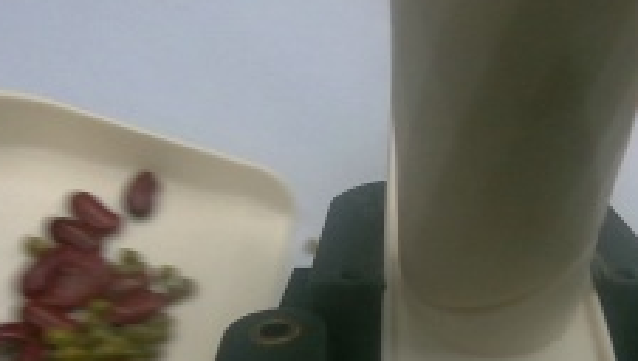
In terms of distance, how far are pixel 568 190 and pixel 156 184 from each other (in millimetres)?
150

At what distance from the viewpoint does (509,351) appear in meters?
0.076

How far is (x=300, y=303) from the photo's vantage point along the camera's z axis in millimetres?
89

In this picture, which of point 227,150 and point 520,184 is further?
point 227,150

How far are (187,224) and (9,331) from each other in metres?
0.058

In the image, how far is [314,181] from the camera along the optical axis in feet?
0.709

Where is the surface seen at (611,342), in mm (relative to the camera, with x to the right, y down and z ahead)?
(41, 23, 79)

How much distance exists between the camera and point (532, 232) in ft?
0.229

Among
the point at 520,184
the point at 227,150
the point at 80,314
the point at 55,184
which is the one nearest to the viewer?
the point at 520,184

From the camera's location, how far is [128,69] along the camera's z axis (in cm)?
24.6

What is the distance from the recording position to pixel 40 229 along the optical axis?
0.588 ft

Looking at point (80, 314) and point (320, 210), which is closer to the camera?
point (80, 314)

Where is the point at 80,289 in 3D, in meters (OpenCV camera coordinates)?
(-0.057, 0.027, 0.158)

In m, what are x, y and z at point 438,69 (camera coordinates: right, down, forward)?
(0.012, -0.011, 0.062)

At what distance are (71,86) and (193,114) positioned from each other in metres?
0.041

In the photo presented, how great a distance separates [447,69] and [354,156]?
171 mm

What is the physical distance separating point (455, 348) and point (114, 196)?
0.454 ft

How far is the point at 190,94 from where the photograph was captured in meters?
0.242

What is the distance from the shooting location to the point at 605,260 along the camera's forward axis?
0.085m

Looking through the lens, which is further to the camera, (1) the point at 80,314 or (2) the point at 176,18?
(2) the point at 176,18

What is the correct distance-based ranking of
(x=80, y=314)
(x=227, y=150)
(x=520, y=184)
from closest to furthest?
(x=520, y=184) < (x=80, y=314) < (x=227, y=150)

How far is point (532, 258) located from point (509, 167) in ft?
0.048

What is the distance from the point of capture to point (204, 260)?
181mm
